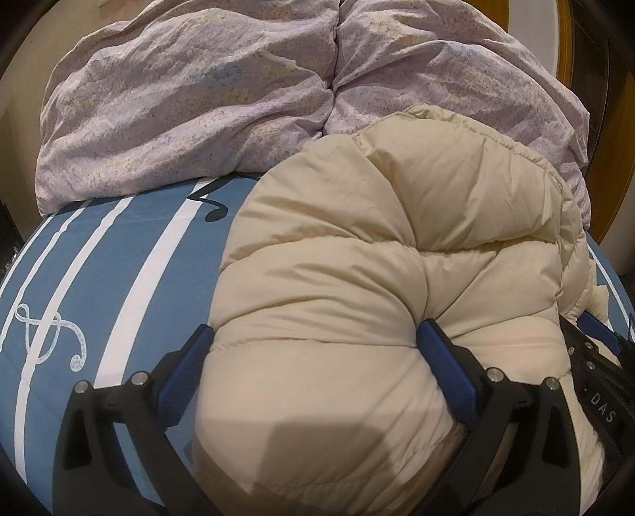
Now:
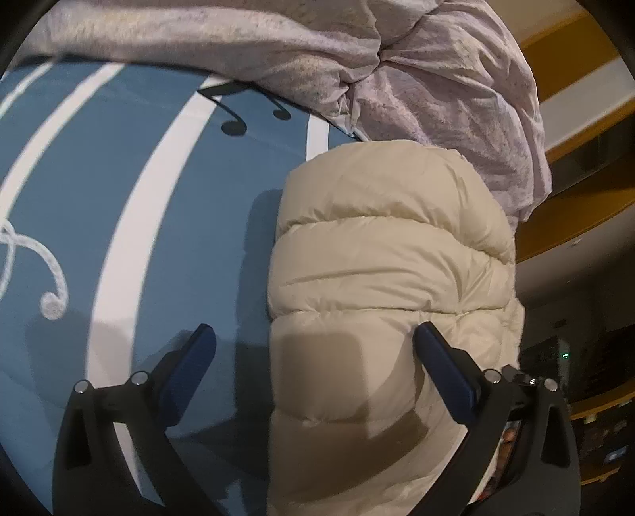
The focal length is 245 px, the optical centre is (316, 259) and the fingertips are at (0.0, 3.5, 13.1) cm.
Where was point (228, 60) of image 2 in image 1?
[204, 163]
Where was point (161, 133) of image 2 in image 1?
[157, 238]
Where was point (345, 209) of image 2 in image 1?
[252, 243]
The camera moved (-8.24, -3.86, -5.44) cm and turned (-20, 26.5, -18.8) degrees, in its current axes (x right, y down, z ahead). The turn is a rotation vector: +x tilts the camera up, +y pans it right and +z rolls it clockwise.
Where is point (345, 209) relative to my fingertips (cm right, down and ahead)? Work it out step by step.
Same point in image 1: (252, 243)
Lens distortion: small
Without the rotation = (252, 243) rotated by (20, -26.5, 18.8) degrees = (115, 78)
Parallax in x = 115 - 345 = -230 px
Pixels from centre = 115 - 316 = -201 px
Depth = (focal length · move right - pixels from centre · move ahead) / parallax = (245 · (-8.24) - (-201) · (-5.44)) / (-230) = (-2018.8 - 1093.44) / (-230) = -3112.24 / (-230) = 13.5 cm
Right of the camera = (x - centre x) · depth / focal length = (345 - 316) · 13.5 / 245 = 1.6 cm
Down from the camera = (y - centre y) · depth / focal length = (209 - 259) · 13.5 / 245 = -2.8 cm
From the fingertips = (right, down, depth) - fingertips = (1.6, -2.8, 13.5) - (0.0, 3.5, 13.1) = (1.6, -6.3, 0.4) cm
Between the fingers? no
